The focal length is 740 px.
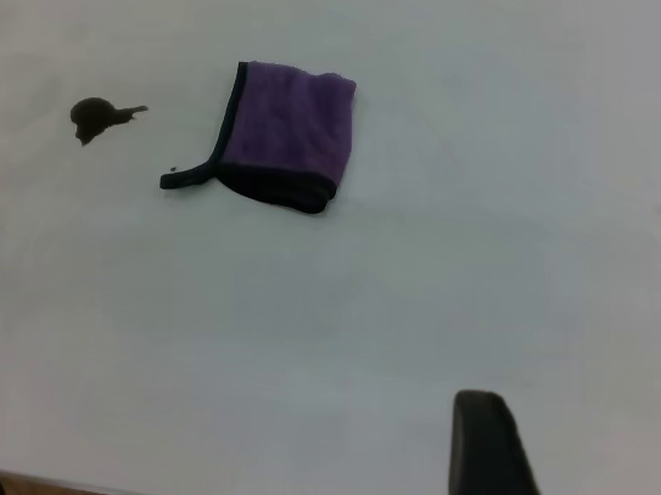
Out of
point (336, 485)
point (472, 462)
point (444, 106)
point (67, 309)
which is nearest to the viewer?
point (472, 462)

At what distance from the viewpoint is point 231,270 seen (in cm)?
53.6

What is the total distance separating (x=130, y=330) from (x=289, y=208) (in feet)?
0.476

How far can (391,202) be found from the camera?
0.559 meters

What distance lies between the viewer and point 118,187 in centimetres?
57.2

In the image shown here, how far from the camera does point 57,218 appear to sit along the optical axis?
1.837 ft

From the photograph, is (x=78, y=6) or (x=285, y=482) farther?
(x=78, y=6)

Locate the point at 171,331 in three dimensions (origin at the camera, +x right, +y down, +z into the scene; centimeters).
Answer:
(-11.1, 5.8, 51.5)

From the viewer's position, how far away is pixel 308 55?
629 mm

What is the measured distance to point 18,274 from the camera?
0.538m

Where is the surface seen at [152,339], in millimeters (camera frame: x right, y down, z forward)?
(-123, 64, 512)

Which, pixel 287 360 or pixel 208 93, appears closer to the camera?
pixel 287 360

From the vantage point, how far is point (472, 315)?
0.515 metres

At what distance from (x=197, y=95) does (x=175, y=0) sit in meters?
0.111

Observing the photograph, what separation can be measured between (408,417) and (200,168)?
9.64 inches

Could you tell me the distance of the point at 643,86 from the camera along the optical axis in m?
0.604

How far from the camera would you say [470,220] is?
0.550 metres

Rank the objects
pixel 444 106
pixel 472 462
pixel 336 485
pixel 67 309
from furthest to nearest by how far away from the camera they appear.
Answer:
pixel 444 106, pixel 67 309, pixel 336 485, pixel 472 462

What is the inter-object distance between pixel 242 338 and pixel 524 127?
10.91 inches

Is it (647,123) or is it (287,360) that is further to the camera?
(647,123)

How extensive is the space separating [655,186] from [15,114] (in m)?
0.506

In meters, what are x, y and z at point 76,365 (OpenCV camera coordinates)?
(-0.173, 0.080, 0.505)

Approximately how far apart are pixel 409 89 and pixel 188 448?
0.330 meters
